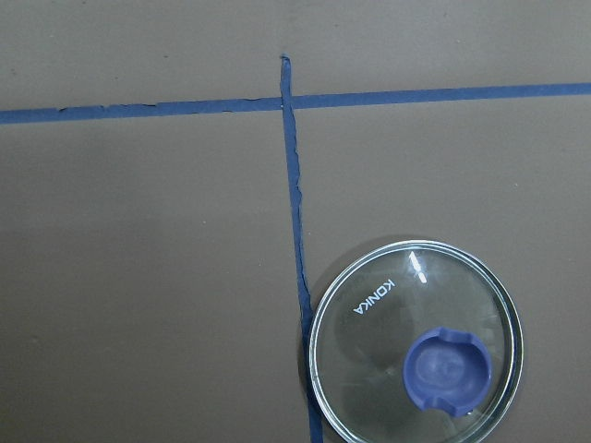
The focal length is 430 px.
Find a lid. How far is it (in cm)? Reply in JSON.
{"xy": [417, 341], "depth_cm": 28.0}
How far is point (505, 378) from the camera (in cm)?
33.6
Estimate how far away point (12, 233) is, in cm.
30.6
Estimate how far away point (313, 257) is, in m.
0.33
